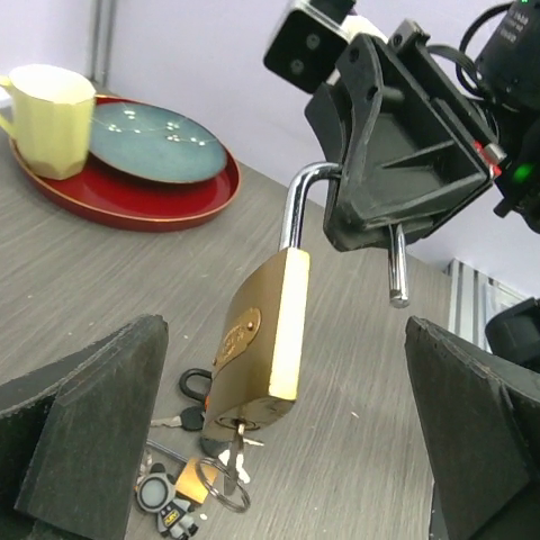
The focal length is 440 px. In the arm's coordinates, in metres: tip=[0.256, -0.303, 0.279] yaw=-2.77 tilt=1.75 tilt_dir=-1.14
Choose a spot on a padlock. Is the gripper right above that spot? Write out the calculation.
Padlock: pixel (255, 366)
Spot straight below the gripper: (285, 326)
Offset right in the picture ≈ -0.010 m
Offset up in the picture ≈ -0.023 m
Picture right, in the arm's axes = (cos(yaw), sin(yaw)) = (cos(-2.77), sin(-2.77)) = (-0.932, -0.363)
Picture up, in the arm's axes = (-sin(yaw), cos(yaw)) = (0.363, -0.932)
Move = offset right × picture right + offset up × picture up = -0.010 × (-0.932, -0.363) + (-0.023) × (0.363, -0.932) = (0.001, 0.025) m
Target = tip + move = (0.256, -0.303) + (0.001, 0.025) = (0.257, -0.278) m
Length of the move = √(0.001² + 0.025²) = 0.025 m
Lined up (within 0.02 m)? 0.025 ≥ 0.02, so no
